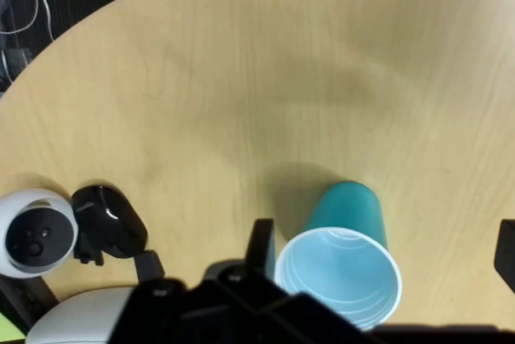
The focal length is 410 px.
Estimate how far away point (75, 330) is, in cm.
45.7
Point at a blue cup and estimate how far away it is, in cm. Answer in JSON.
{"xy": [337, 266], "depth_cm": 38.5}
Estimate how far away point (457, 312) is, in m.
0.45
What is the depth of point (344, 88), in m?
0.37
